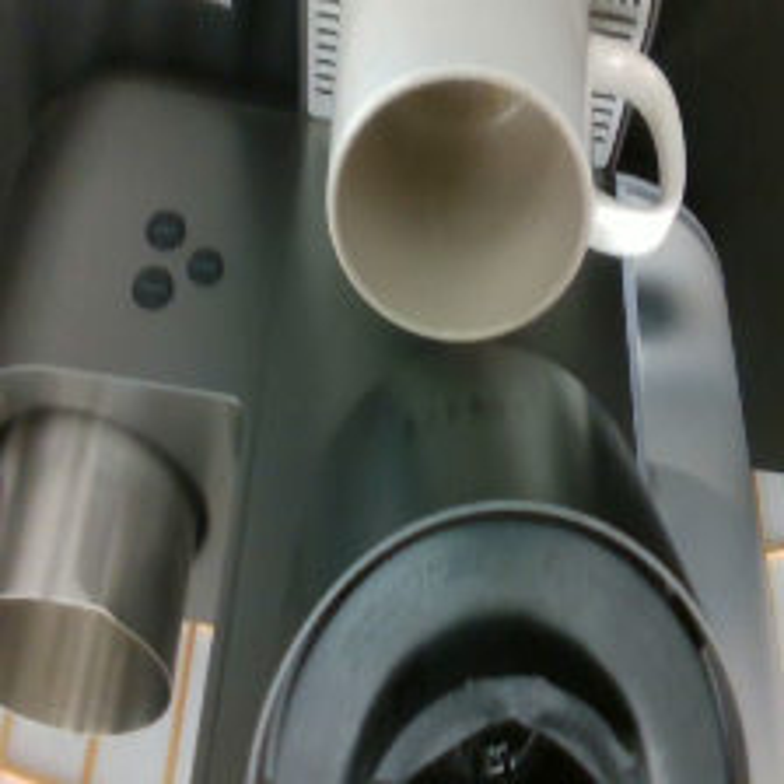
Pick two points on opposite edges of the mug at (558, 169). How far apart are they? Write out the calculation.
Actual size ≈ 13.5 cm
Edge pixels: (330, 169), (684, 169)
Size in pixels = 684 - 330 = 354 px
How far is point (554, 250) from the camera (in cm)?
33.0
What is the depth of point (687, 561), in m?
0.335
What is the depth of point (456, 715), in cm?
16.3
